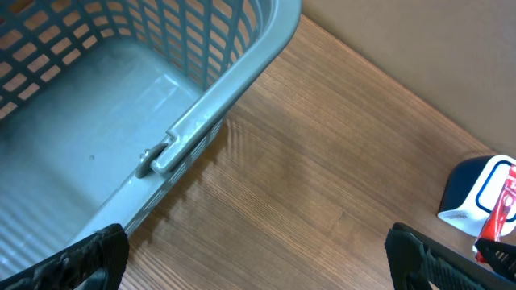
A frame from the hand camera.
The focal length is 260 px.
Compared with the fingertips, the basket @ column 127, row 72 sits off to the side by 20.4cm to the left.
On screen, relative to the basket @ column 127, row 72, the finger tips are lower.
